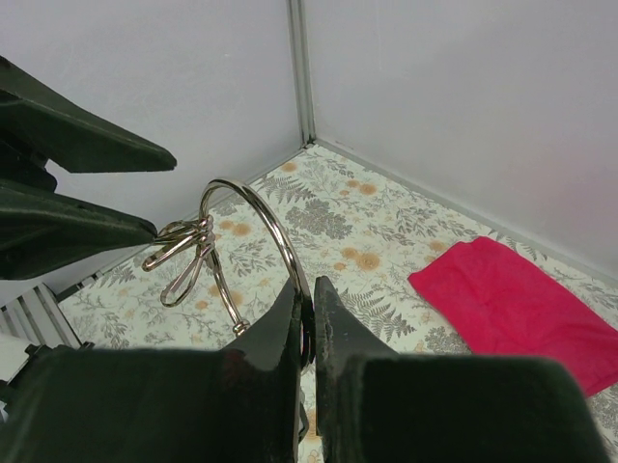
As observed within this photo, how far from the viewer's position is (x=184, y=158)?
0.844 metres

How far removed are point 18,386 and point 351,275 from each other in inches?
19.93

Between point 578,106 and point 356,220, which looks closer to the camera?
point 578,106

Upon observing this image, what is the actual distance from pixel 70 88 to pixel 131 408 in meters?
0.759

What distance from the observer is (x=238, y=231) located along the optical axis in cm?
81.3

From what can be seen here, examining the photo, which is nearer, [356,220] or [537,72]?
[537,72]

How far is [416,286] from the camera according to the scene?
2.185 ft

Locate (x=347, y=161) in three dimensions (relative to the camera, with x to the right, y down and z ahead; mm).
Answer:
(88, -189, 962)

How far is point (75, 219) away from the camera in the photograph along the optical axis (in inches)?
6.08

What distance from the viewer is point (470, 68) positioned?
0.649 meters

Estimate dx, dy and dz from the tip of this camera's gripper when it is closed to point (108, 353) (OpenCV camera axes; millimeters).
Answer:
(-18, -8, -114)

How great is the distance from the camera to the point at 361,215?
2.682 feet

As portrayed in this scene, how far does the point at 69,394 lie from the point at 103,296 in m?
0.784

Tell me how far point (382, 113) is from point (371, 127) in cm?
5.6

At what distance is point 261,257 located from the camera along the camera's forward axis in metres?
0.755

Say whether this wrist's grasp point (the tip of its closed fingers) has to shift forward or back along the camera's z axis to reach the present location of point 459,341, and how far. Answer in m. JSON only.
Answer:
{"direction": "forward", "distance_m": 0.448}

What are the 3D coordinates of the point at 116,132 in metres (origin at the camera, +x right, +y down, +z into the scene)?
(-0.090, -0.047, 0.172)

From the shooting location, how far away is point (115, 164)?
18.9 cm

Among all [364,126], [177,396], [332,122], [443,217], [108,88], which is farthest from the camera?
[332,122]

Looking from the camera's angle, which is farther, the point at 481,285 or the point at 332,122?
the point at 332,122

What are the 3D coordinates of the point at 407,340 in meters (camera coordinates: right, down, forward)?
(0.152, 0.168, 0.606)

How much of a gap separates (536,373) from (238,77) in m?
0.903

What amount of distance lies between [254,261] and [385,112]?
17.24 inches

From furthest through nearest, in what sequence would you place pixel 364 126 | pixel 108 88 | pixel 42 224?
1. pixel 364 126
2. pixel 108 88
3. pixel 42 224

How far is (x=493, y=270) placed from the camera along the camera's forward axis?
2.154 ft

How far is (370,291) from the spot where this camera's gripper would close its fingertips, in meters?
0.545

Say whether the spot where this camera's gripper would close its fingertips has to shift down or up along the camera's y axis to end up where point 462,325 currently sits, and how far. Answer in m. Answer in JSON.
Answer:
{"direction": "down", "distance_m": 0.124}
